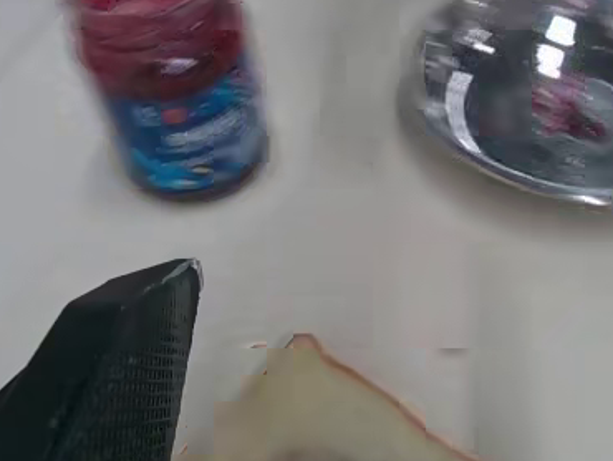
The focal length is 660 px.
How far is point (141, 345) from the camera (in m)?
0.078
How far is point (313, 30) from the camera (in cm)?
31.6
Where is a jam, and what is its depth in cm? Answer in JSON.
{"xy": [153, 4], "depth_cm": 20.0}
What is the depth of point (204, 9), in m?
0.201
